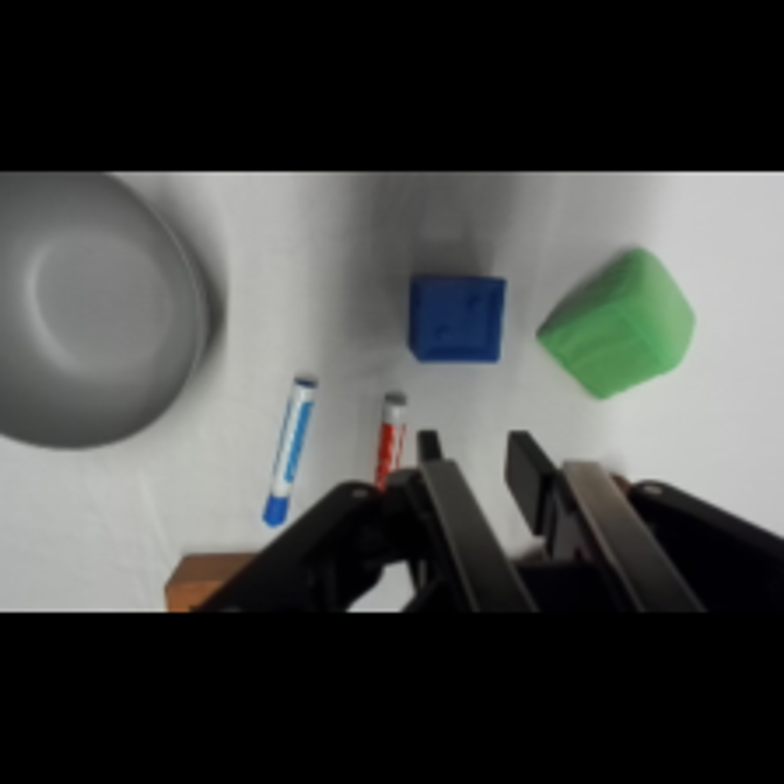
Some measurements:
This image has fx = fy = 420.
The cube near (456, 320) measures 6.1 centimetres across.
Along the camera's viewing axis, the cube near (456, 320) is 28.4 centimetres out.
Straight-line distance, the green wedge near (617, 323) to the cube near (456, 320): 12.1 centimetres.
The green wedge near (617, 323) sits 30.5 centimetres from the camera.
